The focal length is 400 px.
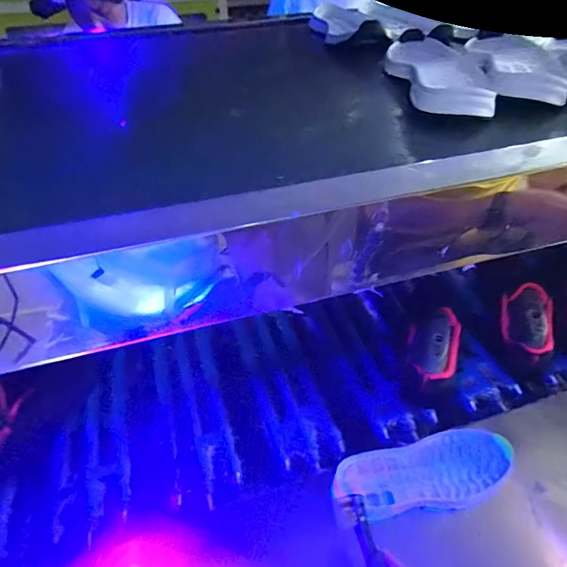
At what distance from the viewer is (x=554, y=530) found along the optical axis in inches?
16.40

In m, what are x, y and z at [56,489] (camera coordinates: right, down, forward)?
(-0.286, 0.259, 0.504)

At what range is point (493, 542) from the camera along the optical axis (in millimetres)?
457

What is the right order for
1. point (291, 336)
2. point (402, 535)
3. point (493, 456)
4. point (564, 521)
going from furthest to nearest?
point (291, 336) > point (402, 535) > point (493, 456) > point (564, 521)

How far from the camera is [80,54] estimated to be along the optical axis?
71.8 cm

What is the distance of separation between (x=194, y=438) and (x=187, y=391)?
0.258 feet

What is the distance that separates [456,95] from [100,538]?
2.061 ft

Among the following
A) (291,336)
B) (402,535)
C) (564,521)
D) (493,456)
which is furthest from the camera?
(291,336)

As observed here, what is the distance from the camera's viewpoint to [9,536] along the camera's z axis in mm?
464

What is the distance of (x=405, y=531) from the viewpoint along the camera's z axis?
525 mm

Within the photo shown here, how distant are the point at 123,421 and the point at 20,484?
5.27 inches

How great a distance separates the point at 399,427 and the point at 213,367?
0.294 m

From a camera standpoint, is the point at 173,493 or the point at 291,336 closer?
the point at 173,493

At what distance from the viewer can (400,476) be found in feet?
1.504

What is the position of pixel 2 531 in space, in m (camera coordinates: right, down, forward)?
(-0.328, 0.290, 0.468)

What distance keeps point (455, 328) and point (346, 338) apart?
187mm

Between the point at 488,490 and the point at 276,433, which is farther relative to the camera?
the point at 276,433

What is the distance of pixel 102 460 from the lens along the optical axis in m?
0.534

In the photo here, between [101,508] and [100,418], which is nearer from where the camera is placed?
[101,508]

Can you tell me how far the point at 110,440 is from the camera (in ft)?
1.813

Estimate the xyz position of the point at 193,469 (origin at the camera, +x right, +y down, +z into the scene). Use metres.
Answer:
(-0.117, 0.242, 0.521)

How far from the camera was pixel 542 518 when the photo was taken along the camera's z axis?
0.428 metres

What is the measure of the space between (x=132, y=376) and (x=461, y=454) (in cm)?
47.2
